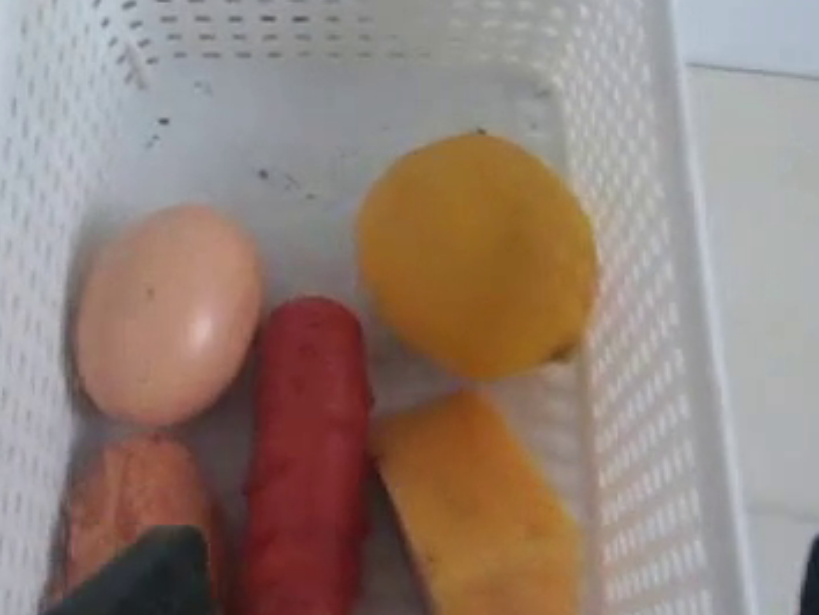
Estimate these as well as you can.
Q1. Would the horizontal pixel coordinate of the centre be larger than that of the white lattice basket at column 241, row 5?
A1. Yes.

Q2. Suppose the image were accidentally flipped horizontally. Would the sausage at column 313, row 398 then show up to the left or right of the egg at column 174, row 283?
A2. Left.

Q3. Suppose the white lattice basket at column 241, row 5 and a cup placed at the exact middle of the image trade positions. Which way does the cup travel, left or right?
A3. Left.

Q4. For a grab at the centre of this view, which way should the robot correct to get the egg at column 174, row 283, right or left?
A4. Left.

